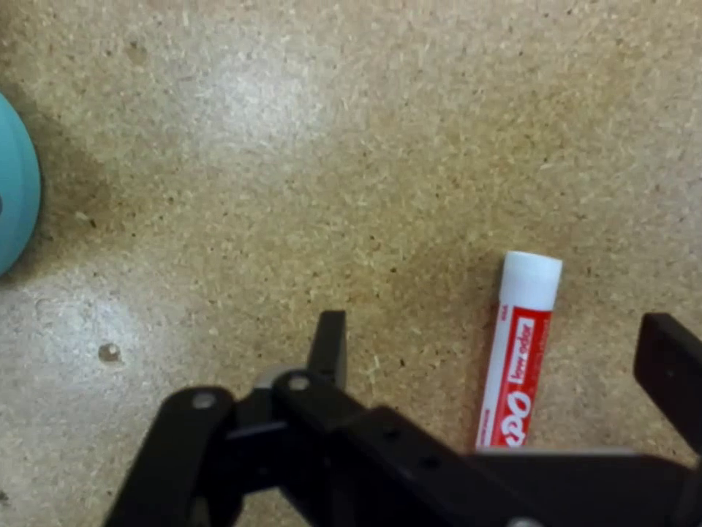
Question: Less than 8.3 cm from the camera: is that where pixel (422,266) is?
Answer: Nope

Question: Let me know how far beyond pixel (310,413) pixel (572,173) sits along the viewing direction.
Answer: The distance from the camera to pixel (572,173) exceeds that to pixel (310,413) by 6.5 cm.

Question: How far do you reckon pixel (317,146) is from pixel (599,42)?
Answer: distance from pixel (317,146) to pixel (599,42) is roughly 9.7 cm

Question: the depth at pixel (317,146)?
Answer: The range from the camera to pixel (317,146) is 17.8 cm.

